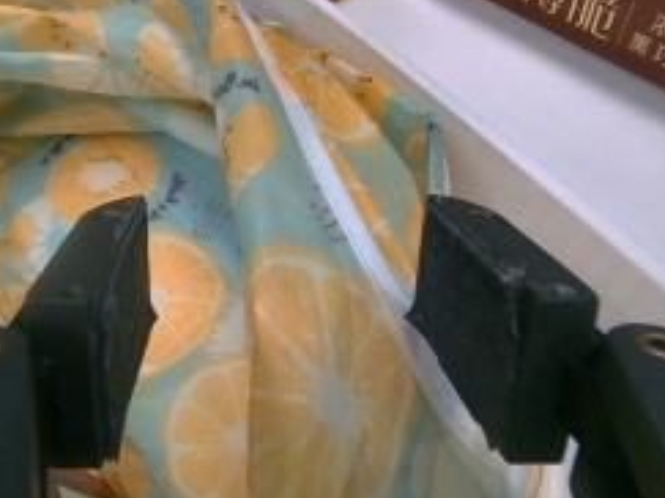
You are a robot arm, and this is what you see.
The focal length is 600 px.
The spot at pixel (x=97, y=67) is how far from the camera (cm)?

18.9

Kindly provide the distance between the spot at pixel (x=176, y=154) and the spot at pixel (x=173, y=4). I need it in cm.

5.8

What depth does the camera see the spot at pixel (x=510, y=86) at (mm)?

235

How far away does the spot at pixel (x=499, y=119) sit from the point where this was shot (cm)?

22.7

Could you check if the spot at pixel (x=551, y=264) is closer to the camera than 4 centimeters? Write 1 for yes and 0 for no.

0

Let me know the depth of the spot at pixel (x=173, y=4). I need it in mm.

196

